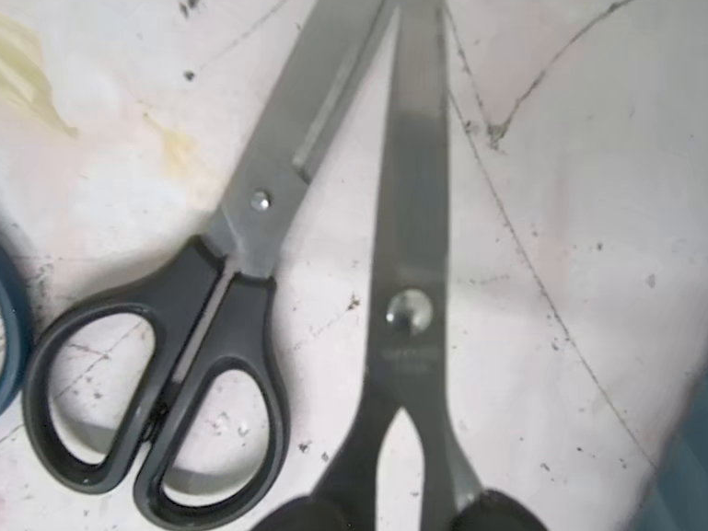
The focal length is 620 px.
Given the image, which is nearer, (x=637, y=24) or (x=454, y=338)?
(x=637, y=24)

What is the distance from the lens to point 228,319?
0.152 metres

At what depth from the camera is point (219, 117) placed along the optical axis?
14.7 centimetres

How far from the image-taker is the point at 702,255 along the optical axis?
0.150m

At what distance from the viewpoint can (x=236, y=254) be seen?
153 millimetres

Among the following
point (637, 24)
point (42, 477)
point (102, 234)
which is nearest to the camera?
point (637, 24)

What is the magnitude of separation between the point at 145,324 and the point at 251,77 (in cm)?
6.6

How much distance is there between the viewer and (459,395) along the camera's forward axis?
165 millimetres

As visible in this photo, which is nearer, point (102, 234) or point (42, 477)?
point (102, 234)

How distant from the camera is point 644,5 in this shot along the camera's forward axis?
5.31 inches

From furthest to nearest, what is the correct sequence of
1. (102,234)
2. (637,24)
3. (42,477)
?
(42,477)
(102,234)
(637,24)

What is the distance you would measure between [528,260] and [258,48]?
79 mm

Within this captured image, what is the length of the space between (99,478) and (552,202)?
13.4cm

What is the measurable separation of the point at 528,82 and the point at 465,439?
0.089 metres

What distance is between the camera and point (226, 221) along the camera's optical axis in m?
0.151

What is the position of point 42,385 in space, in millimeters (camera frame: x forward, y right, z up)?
(161, -79, -29)

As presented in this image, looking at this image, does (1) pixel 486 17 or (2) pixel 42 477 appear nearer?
(1) pixel 486 17

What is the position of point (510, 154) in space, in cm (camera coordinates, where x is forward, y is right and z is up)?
(14.6, 3.7, 2.4)

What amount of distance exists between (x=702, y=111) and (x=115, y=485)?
170mm

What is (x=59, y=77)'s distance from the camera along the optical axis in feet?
0.478

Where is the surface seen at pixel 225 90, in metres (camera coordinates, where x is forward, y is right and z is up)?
(0.145, -0.029, 0.036)

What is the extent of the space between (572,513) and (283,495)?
85 millimetres

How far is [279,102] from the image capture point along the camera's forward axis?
144mm
